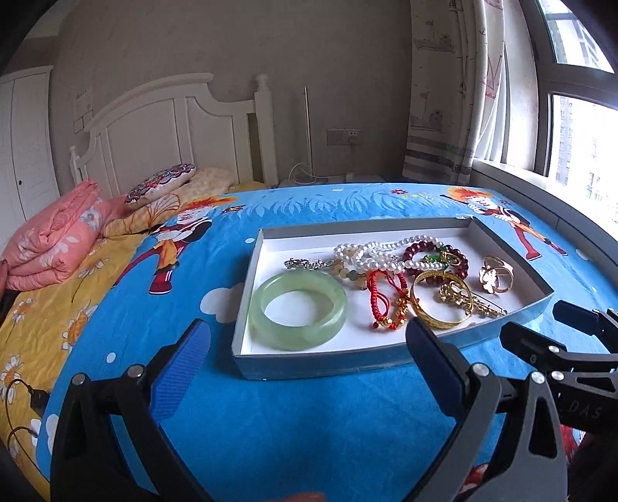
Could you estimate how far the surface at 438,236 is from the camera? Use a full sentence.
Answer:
Relative to the camera, the surface at 438,236 sits at a depth of 28.6 centimetres.
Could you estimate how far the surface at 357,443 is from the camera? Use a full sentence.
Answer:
Relative to the camera, the surface at 357,443 sits at a depth of 10.4 centimetres.
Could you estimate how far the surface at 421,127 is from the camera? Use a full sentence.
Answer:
Relative to the camera, the surface at 421,127 sits at a depth of 78.1 centimetres.
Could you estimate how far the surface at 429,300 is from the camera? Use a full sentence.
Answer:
Relative to the camera, the surface at 429,300 sits at a depth of 19.6 centimetres.
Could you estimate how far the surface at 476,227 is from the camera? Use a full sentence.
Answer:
Relative to the camera, the surface at 476,227 sits at a depth of 26.8 centimetres.
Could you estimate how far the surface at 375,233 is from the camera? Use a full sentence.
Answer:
Relative to the camera, the surface at 375,233 sits at a depth of 28.6 centimetres.
